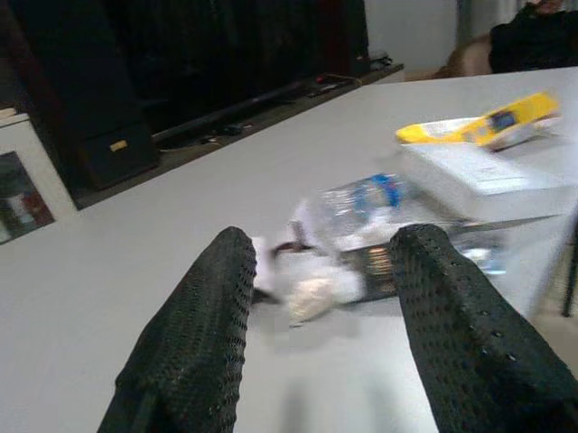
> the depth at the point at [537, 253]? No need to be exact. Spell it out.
thirty centimetres
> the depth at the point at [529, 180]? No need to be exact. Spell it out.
thirty-three centimetres
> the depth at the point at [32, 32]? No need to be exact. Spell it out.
eighty-five centimetres
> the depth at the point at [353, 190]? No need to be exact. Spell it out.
thirty-six centimetres
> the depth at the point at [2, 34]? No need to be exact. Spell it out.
eighty-eight centimetres
